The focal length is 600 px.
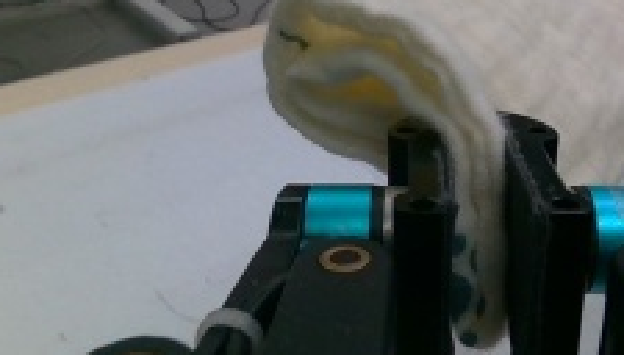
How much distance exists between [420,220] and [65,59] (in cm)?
187.0

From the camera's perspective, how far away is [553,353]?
7.8 centimetres

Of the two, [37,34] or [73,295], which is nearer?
[73,295]

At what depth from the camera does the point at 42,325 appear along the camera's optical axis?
29.2cm

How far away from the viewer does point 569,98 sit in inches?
6.10

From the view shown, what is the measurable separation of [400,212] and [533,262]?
0.74 inches

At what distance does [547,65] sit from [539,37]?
0.037ft

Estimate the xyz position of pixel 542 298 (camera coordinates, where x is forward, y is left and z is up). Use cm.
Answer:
(7.6, -3.0, -1.6)

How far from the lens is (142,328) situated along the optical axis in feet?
0.95

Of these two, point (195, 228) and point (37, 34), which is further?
point (37, 34)

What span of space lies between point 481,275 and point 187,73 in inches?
16.02

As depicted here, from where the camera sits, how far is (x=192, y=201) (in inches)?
14.08

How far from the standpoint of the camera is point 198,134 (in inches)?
16.05

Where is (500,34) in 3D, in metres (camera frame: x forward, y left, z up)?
(0.161, -0.053, 0.040)

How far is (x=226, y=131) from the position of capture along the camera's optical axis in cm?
41.0

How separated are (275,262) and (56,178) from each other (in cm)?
32.3

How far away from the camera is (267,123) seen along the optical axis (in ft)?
1.37

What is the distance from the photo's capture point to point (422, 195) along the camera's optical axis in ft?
0.26

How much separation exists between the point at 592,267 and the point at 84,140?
372mm

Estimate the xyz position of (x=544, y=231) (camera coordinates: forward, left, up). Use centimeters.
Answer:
(7.3, -3.0, -0.7)

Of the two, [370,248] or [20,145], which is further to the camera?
[20,145]

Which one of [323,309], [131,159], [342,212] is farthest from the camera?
[131,159]

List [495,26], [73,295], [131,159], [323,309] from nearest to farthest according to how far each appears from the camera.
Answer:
1. [323,309]
2. [495,26]
3. [73,295]
4. [131,159]
